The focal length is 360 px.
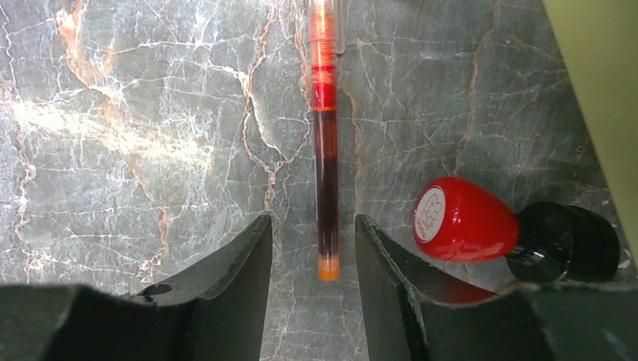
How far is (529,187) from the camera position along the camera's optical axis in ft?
0.577

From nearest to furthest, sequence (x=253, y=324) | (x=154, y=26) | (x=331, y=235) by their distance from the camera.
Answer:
(x=253, y=324)
(x=154, y=26)
(x=331, y=235)

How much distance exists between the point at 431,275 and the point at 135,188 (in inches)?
4.82

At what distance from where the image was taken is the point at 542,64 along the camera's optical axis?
0.161m

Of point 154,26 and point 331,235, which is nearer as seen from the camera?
point 154,26

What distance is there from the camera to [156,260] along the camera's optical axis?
0.158 metres

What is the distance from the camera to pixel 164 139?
14.5 centimetres

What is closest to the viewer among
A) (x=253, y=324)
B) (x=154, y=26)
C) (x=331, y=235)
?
(x=253, y=324)

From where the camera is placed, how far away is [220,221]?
157 mm

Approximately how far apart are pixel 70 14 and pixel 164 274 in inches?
4.29

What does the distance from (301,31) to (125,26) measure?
2.60 inches

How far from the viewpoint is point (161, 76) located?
0.139 metres

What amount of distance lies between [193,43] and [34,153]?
76 millimetres

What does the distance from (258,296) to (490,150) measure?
0.126 m

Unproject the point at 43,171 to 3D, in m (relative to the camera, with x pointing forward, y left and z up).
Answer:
(0.141, 0.110, 0.004)

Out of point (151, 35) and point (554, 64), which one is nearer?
point (151, 35)

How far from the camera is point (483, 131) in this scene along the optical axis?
16.5 cm

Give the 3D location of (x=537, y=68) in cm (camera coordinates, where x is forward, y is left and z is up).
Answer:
(16.1, -9.8, 5.0)

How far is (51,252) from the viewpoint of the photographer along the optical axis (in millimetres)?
150

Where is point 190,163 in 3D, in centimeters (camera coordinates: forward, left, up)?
(14.9, 5.3, 0.7)

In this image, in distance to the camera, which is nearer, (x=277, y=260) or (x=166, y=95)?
(x=166, y=95)

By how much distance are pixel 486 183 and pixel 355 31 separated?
9.4 cm

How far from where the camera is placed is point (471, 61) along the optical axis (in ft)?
0.511
